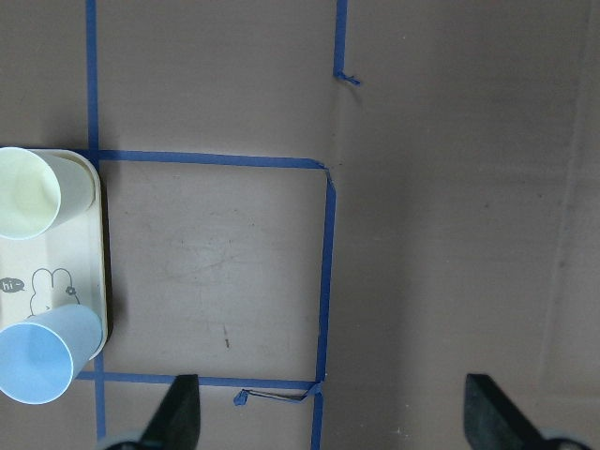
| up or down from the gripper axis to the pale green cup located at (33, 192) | up |
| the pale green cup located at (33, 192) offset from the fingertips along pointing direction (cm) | 28.8 |
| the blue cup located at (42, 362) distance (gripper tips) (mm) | 392 |
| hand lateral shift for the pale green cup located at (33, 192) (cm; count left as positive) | 28.9 |
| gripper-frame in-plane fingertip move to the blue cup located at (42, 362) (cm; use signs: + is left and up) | [27.3, -10.8] |
